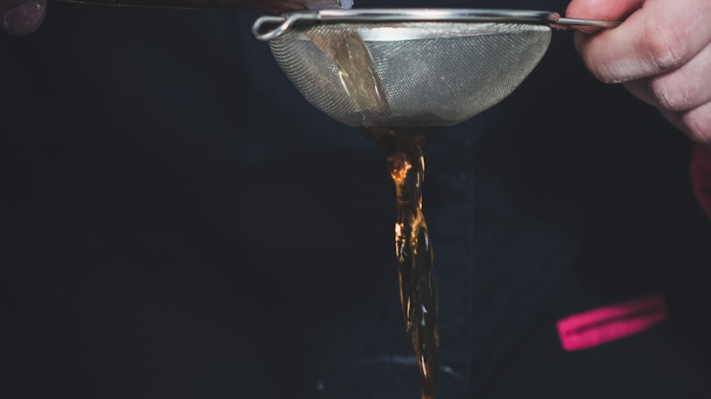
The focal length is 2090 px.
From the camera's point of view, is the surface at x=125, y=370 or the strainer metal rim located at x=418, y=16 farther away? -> Probably the surface at x=125, y=370.
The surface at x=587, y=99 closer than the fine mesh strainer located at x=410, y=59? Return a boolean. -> false
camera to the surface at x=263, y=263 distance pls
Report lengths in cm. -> 80.7 cm from the camera.
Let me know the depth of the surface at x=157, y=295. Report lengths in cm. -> I'd estimate 79.9 cm.
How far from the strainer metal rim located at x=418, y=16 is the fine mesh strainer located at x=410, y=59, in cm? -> Approximately 5.0 cm.
